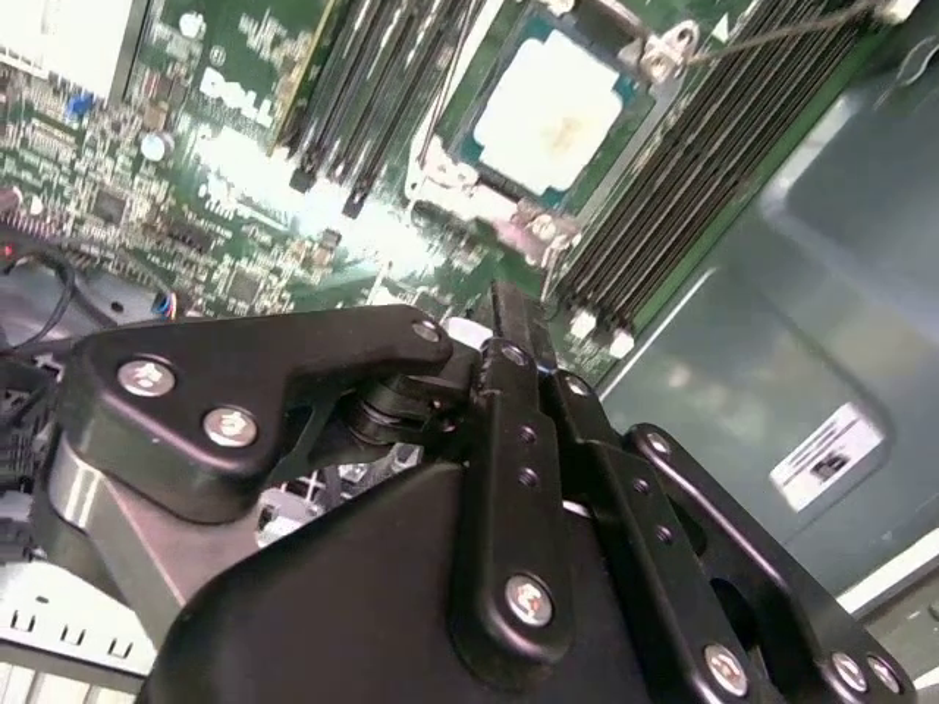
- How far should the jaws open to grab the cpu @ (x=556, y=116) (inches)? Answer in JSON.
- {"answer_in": 1.7}
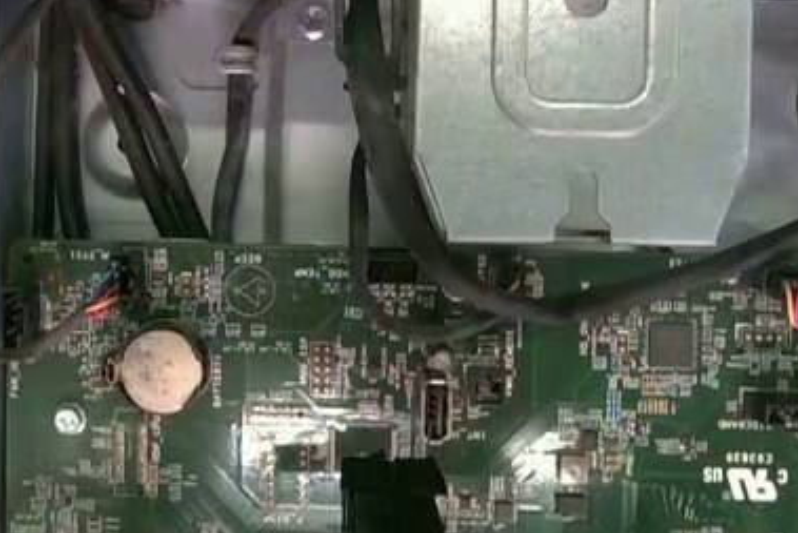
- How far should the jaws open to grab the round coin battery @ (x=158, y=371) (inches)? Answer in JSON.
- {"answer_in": 0.8}
